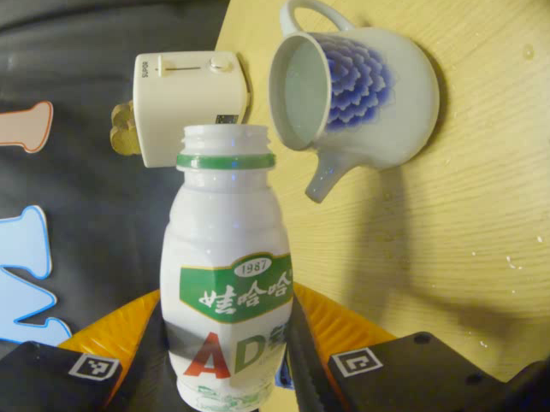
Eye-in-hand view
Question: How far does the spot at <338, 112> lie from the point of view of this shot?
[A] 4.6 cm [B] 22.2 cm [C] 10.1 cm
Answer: C

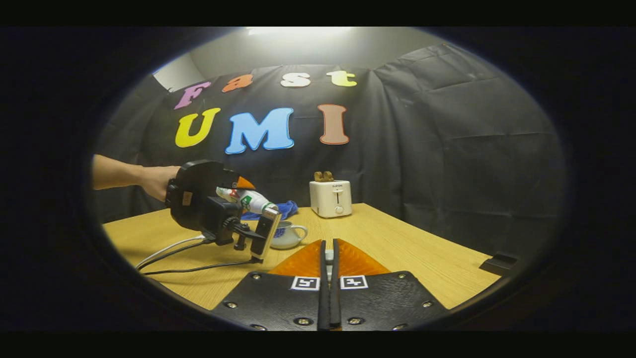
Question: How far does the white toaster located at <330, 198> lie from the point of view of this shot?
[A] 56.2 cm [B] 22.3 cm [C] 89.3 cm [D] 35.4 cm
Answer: A

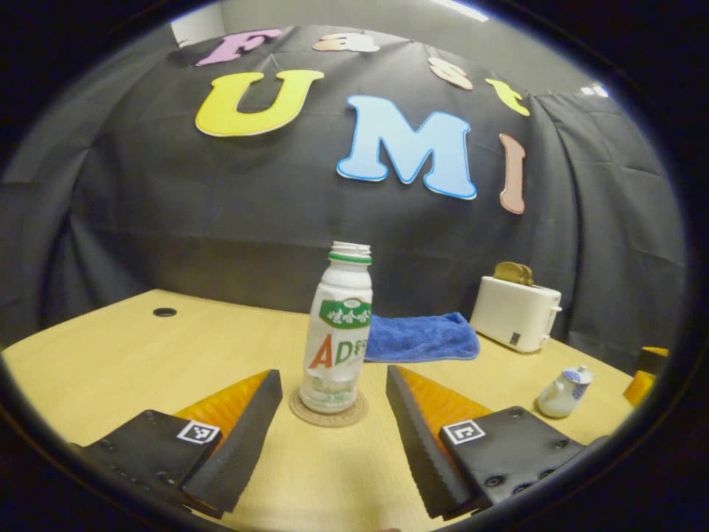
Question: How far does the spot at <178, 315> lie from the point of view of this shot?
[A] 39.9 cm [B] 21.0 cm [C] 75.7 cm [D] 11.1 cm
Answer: A

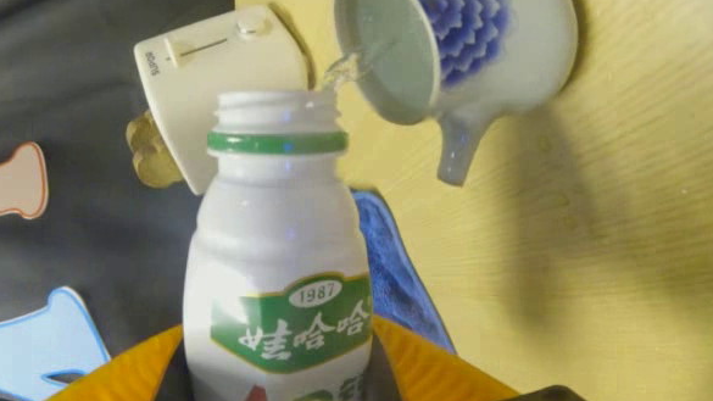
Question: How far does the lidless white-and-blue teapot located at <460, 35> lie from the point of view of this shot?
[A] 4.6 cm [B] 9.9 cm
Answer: B

